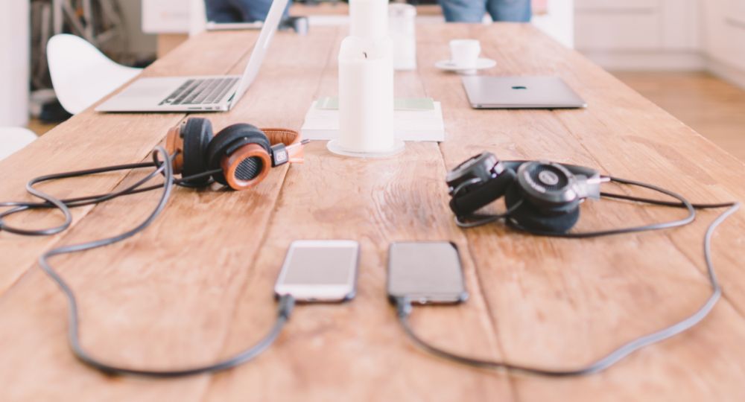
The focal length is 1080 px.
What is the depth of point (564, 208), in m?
1.580
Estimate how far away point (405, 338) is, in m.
1.369
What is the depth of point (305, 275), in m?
1.475
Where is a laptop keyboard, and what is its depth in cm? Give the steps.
Position in the image: (200, 91)
Edge pixels: (159, 103), (237, 81)
Apparent size = √((237 − 159)² + (103 − 81)²) = 81 px
Actual size ≈ 18.6 cm
Depth = focal length × actual size / apparent size = 1080 × 18.6 / 81 = 248.0 cm
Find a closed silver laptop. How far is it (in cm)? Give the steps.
Position in the image: (521, 92)
Edge pixels: (465, 89), (586, 104)
Apparent size = √((586 − 465)² + (104 − 89)²) = 122 px
Actual size ≈ 27.5 cm
Depth = focal length × actual size / apparent size = 1080 × 27.5 / 122 = 243.4 cm
